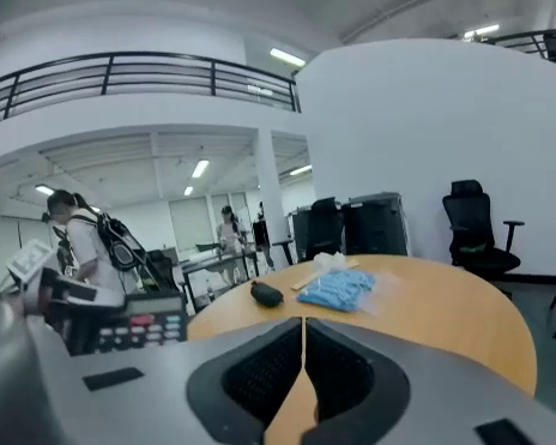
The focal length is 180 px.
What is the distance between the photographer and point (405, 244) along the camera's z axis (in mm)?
1514

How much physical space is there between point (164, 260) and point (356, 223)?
8.622 feet

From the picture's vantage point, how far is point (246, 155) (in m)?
3.920

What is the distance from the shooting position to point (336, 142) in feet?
8.182

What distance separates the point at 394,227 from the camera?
1.439m

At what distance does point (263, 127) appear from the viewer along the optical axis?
2570 mm

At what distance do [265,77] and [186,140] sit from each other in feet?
5.912

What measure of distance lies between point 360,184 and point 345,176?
0.889ft

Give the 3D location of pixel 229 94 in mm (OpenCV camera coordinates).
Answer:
(-800, -1977, 2481)

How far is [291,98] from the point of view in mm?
3080

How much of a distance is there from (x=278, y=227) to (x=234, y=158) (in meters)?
2.490

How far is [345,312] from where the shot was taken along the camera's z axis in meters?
0.439

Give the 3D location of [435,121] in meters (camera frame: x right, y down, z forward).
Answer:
(1.617, -1.103, 1.335)

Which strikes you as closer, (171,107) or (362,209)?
(362,209)

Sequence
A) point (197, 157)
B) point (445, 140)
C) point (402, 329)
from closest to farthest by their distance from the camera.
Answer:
point (402, 329) → point (445, 140) → point (197, 157)

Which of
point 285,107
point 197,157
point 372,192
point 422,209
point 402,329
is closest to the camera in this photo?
point 402,329

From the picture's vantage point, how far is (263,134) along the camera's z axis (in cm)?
257.1

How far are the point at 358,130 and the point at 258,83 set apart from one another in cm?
197.5

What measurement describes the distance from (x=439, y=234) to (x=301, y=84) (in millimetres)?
3276

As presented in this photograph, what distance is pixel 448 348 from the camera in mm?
208

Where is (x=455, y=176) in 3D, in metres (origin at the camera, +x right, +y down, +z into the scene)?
(1.790, -0.495, 1.291)

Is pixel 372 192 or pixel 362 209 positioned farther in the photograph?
pixel 372 192

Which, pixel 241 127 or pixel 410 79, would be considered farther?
pixel 241 127
